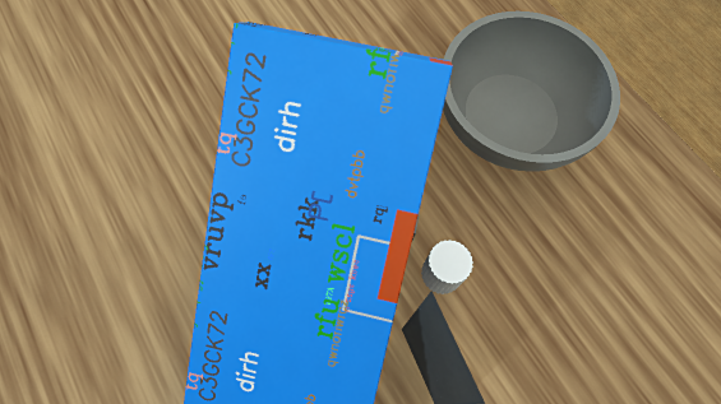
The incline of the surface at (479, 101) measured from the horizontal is 0 degrees.
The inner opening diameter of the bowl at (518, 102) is 9.1 cm.
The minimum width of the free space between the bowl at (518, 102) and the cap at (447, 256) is 5.2 cm.
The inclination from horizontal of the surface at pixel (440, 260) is 0 degrees.
